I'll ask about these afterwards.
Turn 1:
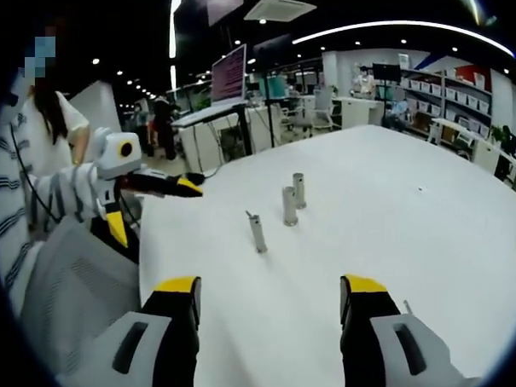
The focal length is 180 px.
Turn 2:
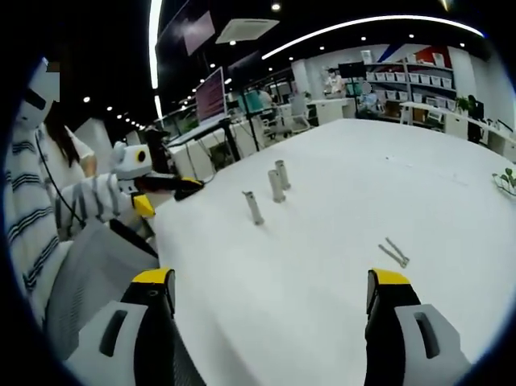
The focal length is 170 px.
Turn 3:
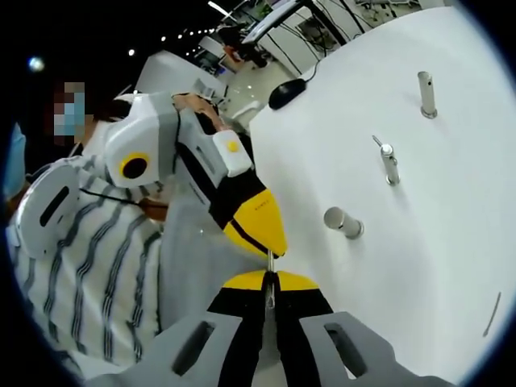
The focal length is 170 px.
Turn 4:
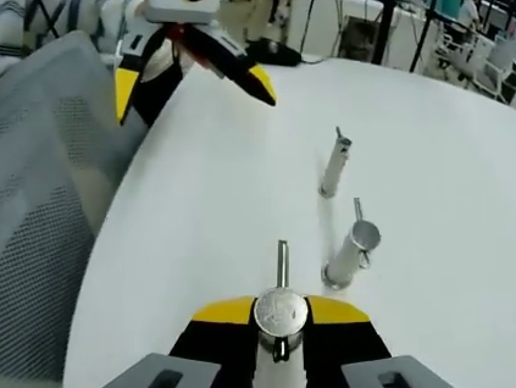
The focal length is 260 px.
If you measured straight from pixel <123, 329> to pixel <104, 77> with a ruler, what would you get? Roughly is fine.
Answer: 26 centimetres
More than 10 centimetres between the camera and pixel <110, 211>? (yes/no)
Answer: Yes
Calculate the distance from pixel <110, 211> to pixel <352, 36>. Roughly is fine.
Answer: 253 centimetres
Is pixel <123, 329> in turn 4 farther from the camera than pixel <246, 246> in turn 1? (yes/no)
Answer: No
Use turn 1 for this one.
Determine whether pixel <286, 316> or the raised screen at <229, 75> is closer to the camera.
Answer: Pixel <286, 316>
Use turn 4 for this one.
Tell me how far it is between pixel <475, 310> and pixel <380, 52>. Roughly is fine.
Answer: 83 centimetres
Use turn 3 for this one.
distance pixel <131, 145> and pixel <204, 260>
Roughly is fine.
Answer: 21 centimetres
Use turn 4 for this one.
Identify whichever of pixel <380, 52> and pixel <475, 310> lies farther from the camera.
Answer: Pixel <380, 52>
